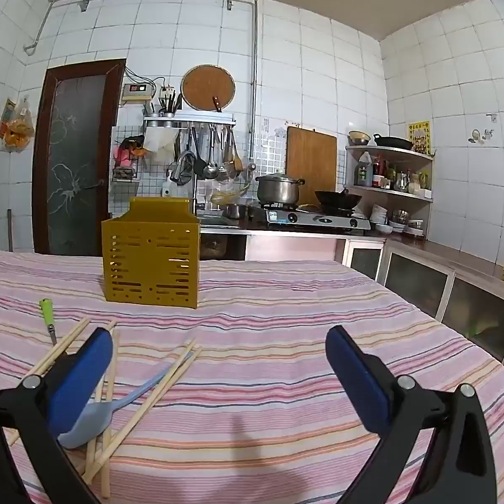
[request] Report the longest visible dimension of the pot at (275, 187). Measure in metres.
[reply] 0.24m
